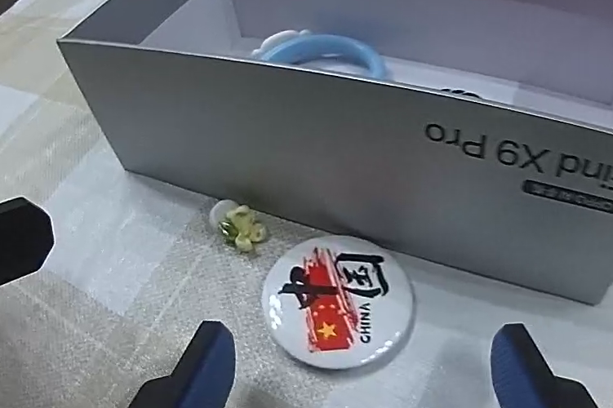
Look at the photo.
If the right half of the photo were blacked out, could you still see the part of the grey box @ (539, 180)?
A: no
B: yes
A
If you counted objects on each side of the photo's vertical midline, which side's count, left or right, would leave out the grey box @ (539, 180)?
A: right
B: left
B
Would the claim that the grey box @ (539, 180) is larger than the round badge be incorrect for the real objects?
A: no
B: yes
A
